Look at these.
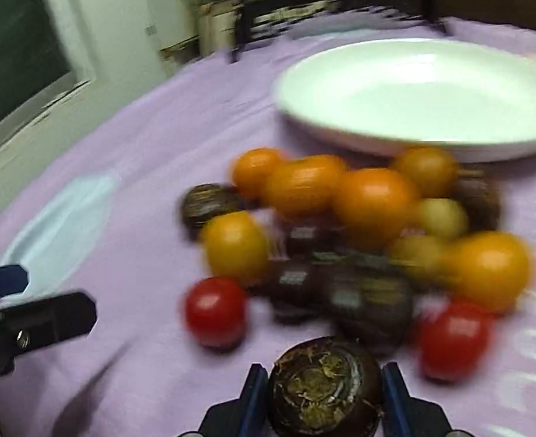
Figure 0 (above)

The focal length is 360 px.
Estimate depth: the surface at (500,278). I'd estimate 11.5 cm.
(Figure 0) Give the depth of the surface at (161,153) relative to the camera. That's 33.0 cm.
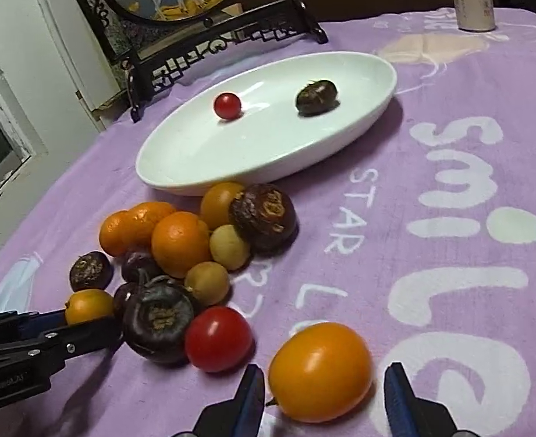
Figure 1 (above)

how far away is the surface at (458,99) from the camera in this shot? I'd say 27.9 cm.
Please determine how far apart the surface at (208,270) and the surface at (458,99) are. Just about 25.9 cm.
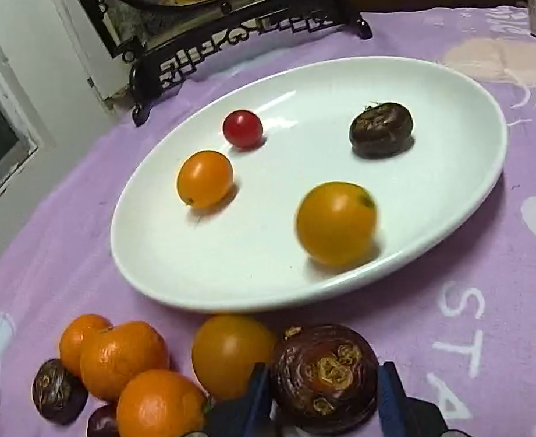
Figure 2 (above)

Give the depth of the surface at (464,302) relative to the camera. Estimated at 12.9 cm.
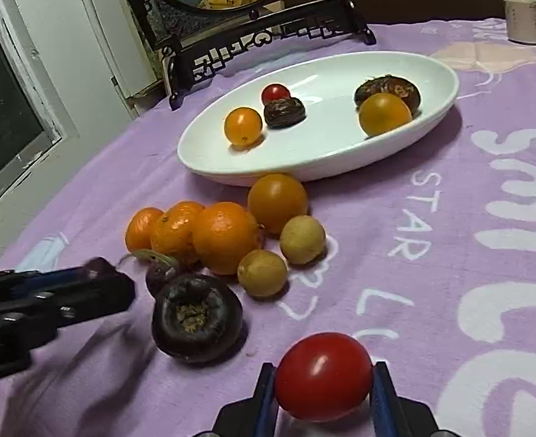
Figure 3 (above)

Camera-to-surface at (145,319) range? It's about 20.5 cm away.
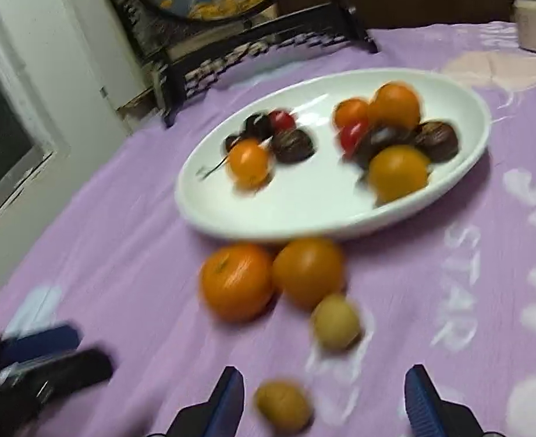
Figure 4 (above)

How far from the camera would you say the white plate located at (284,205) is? About 26.2 cm from the camera.
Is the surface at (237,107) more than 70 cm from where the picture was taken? no
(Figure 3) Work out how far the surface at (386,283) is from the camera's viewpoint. Maybe 16.2 cm.
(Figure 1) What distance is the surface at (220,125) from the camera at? Looks like 39.1 cm.
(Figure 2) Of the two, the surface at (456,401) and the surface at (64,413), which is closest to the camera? It's the surface at (456,401).
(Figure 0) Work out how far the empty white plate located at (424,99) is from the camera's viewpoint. I'd estimate 28.9 cm.
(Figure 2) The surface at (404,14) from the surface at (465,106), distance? Just about 46.3 cm.
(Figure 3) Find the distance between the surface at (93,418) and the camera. Depth: 15.6 cm.
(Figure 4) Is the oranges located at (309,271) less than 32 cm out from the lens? yes
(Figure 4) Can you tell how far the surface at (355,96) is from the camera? 35.5 cm from the camera.
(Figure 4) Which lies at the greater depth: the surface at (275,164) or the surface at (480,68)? The surface at (480,68) is further.
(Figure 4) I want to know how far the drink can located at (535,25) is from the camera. Looks like 35.6 cm.
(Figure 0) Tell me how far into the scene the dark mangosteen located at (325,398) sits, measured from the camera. 9.2 cm from the camera.
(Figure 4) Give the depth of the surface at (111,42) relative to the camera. 137.7 cm from the camera.
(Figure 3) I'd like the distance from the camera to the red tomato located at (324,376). Depth: 9.8 cm.
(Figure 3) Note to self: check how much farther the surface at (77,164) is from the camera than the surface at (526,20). 97.1 cm, approximately.
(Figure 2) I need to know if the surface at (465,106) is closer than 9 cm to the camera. no
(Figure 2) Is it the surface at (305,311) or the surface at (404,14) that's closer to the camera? The surface at (305,311) is closest.
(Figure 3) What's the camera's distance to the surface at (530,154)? Roughly 19.6 cm.
